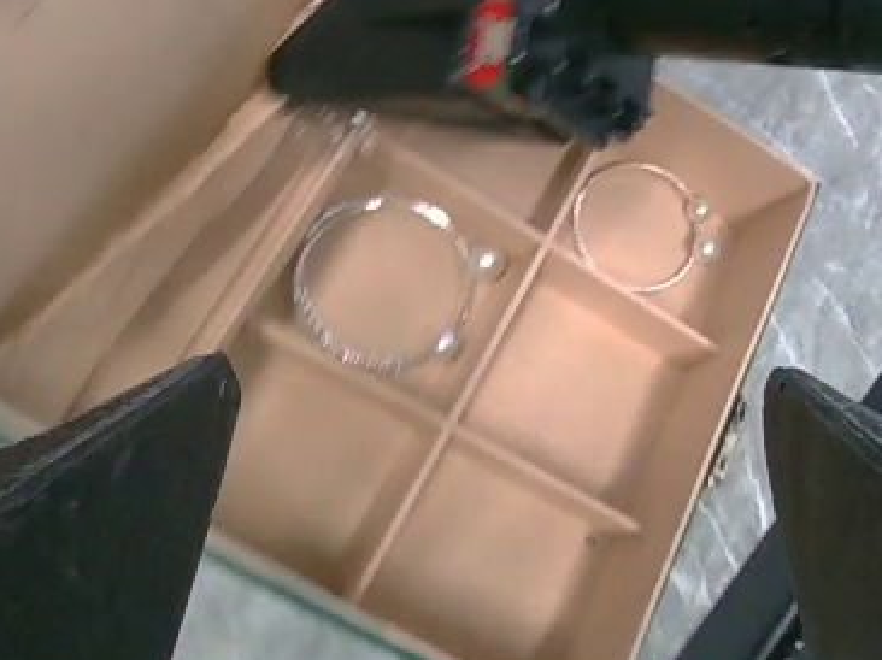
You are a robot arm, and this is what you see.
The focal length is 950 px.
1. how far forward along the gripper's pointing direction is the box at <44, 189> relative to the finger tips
Approx. 7.1cm.
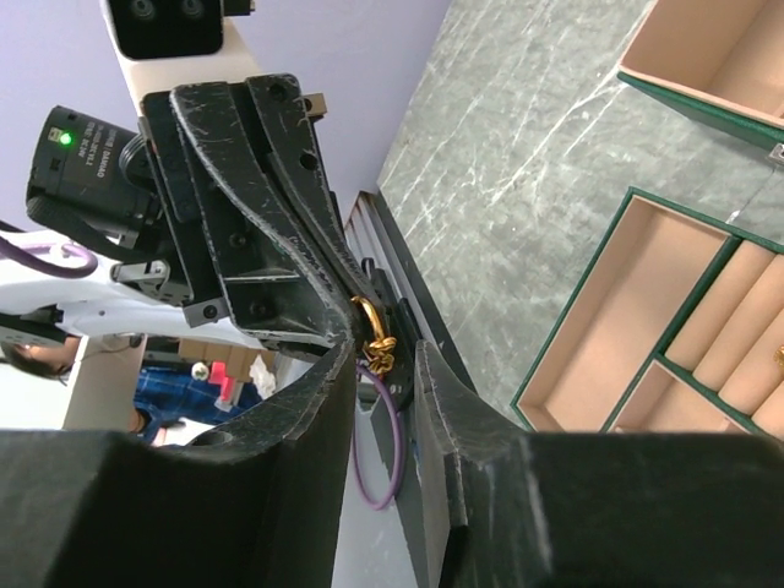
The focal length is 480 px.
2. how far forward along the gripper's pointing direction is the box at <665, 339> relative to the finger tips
Approx. 4.8cm.
